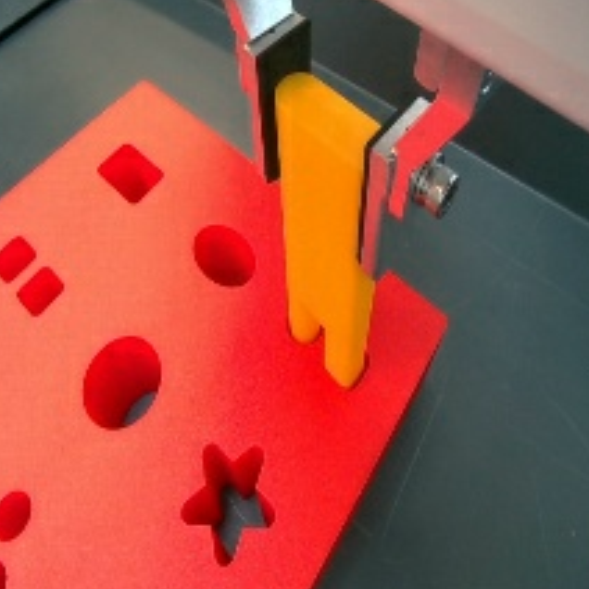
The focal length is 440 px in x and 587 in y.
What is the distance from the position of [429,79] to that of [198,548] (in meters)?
0.149

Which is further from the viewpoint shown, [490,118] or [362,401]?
[490,118]

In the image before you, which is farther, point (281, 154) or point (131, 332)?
point (131, 332)

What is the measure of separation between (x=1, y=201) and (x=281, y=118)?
0.194 m

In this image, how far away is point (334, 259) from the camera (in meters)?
0.151

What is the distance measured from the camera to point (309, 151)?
0.134 metres

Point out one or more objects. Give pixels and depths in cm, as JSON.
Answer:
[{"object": "star", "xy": [226, 495], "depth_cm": 22.0}]

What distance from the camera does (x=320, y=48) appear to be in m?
0.366

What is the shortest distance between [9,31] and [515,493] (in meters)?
0.487

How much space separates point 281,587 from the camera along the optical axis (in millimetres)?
165

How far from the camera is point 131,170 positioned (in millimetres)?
274

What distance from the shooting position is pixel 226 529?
0.214 metres

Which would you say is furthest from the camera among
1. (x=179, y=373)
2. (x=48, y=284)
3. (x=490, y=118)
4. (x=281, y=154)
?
(x=490, y=118)

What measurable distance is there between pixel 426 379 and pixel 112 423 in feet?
0.567

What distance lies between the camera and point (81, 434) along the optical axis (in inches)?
7.46

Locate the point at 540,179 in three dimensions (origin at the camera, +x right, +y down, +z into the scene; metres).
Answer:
(0.177, -0.062, 0.305)

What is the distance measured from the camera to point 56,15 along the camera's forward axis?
0.407 metres

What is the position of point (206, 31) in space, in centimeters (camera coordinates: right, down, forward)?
(-8.0, -18.0, 39.4)
